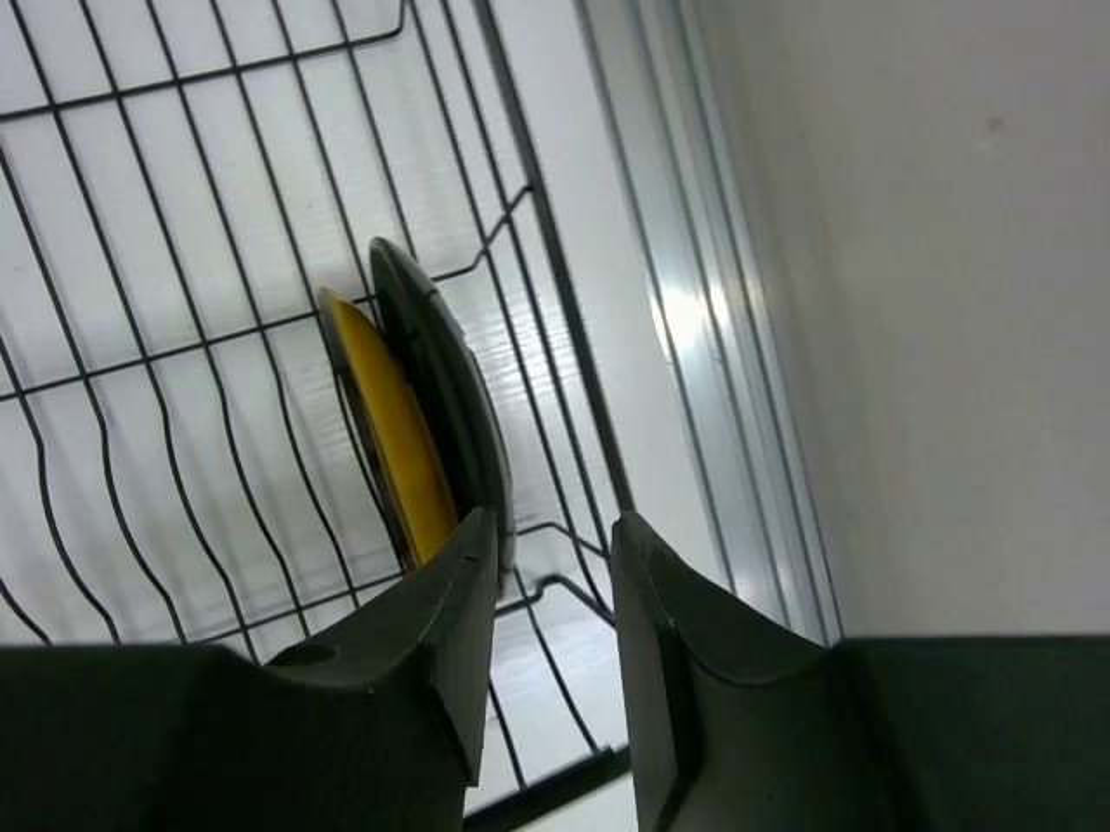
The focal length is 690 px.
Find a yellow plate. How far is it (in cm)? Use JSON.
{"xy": [418, 489], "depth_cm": 20.5}
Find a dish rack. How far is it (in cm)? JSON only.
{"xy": [210, 156], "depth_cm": 31.4}
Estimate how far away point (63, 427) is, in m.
0.31
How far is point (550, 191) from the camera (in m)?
0.35
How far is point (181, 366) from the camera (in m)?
0.32
